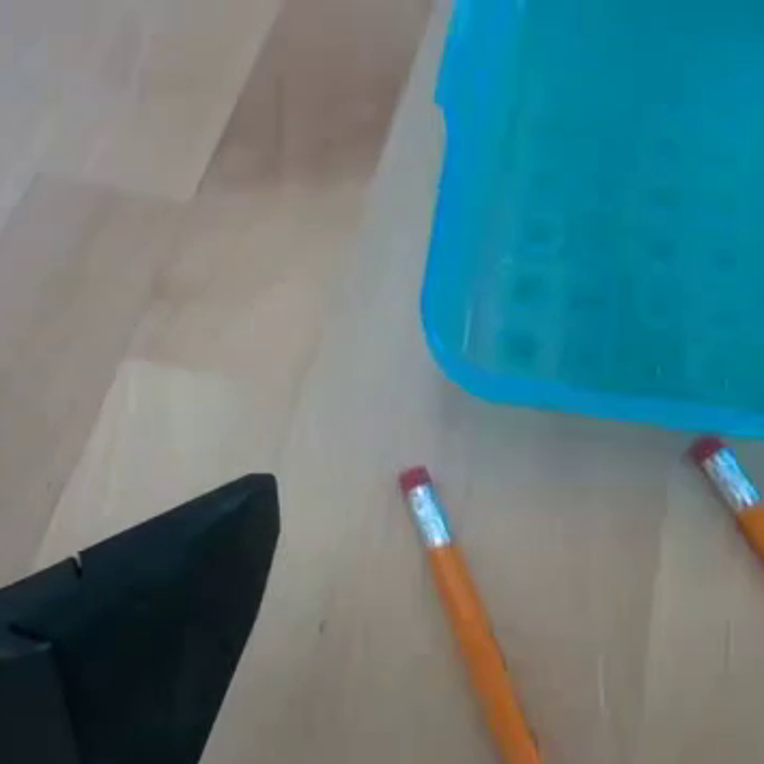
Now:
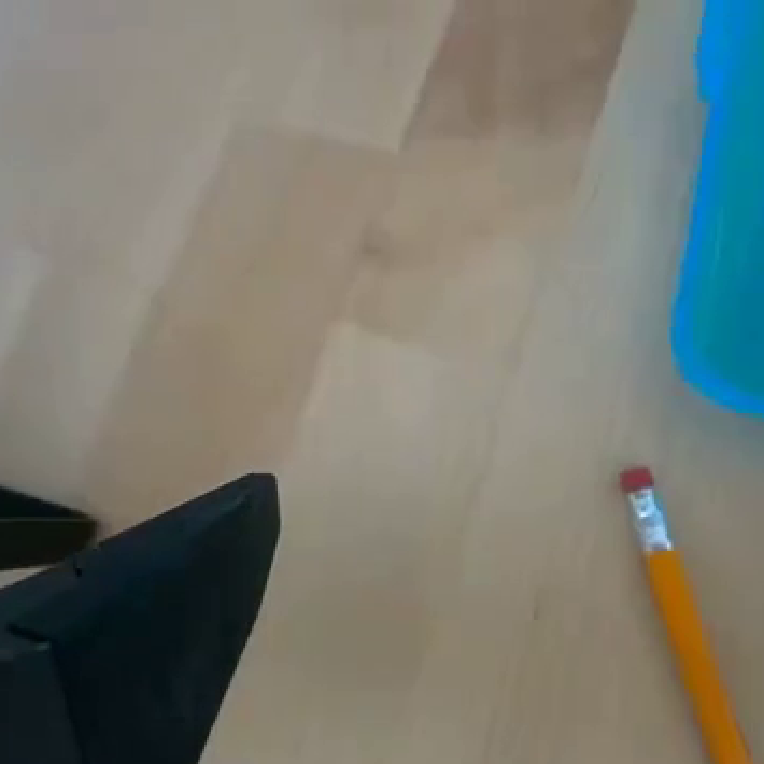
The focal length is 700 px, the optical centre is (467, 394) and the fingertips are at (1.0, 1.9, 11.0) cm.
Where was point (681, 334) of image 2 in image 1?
[434, 329]
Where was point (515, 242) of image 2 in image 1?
[302, 279]
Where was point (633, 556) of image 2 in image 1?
[418, 555]
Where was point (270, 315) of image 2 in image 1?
[58, 356]
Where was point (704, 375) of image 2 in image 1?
[462, 369]
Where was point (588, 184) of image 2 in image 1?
[367, 224]
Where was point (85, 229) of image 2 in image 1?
out of view
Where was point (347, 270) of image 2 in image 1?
[137, 311]
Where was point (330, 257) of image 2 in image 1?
[121, 300]
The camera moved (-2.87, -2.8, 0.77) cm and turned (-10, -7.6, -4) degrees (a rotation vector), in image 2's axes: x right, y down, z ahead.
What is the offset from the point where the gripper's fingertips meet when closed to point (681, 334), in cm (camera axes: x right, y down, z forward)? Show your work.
Same point in image 1: (434, 329)
Lens distortion: small
Without the rotation = (434, 329) rotated by (10, 7.6, 4) degrees = (537, 203)
Disparity in x = 537 - 681 = -144 px
Pixels from centre = 537 - 467 = 70 px
Depth = (focal length · move right - pixels from centre · move ahead) / disparity = (700 · (-2.87) - 70 · 0.77) / (-144) = (-2009 - 53.9) / (-144) = -2062.9 / (-144) = 14.3 cm
Right of the camera = (x - centre x) · depth / focal length = (681 - 467) · 14.3 / 700 = 4.4 cm
Down from the camera = (y - centre y) · depth / focal length = (334 - 394) · 14.3 / 700 = -1.2 cm
From the fingertips = (right, down, depth) - fingertips = (4.4, -1.2, 14.3) - (1.0, 1.9, 11.0) = (3.4, -3.1, 3.3) cm
Between the fingers? no
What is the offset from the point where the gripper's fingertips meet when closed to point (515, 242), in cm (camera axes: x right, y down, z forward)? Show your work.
Same point in image 1: (302, 279)
Lens distortion: small
Without the rotation = (302, 279) rotated by (10, 7.6, 4) degrees = (405, 144)
Disparity in x = 405 - 515 = -110 px
Pixels from centre = 405 - 467 = -62 px
Depth = (focal length · move right - pixels from centre · move ahead) / disparity = (700 · (-2.87) - (-62) · 0.77) / (-110) = (-2009 - (-47.74)) / (-110) = -1961.26 / (-110) = 17.8 cm
Right of the camera = (x - centre x) · depth / focal length = (515 - 467) · 17.8 / 700 = 1.2 cm
Down from the camera = (y - centre y) · depth / focal length = (242 - 394) · 17.8 / 700 = -3.9 cm
From the fingertips = (right, down, depth) - fingertips = (1.2, -3.9, 17.8) - (1.0, 1.9, 11.0) = (0.2, -5.8, 6.8) cm
Between the fingers? no
